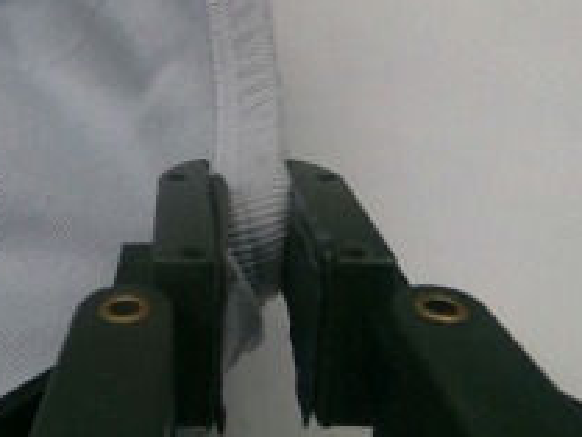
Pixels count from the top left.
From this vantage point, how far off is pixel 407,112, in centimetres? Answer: 20.4 centimetres from the camera.
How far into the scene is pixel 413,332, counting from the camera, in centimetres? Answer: Approximately 6.8 centimetres.
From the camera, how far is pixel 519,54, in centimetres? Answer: 22.5 centimetres, roughly.
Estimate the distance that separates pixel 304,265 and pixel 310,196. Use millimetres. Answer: Best guess: 12 millimetres.
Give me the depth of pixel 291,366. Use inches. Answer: It's roughly 5.9 inches from the lens.
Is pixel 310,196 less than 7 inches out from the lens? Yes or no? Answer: yes
